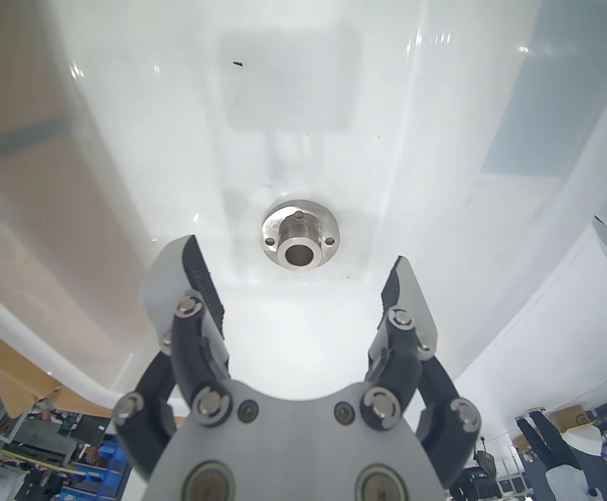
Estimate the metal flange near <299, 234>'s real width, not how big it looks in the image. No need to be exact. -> Something like 5 cm.
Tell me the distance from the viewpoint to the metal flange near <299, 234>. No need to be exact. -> Looks like 14 cm.
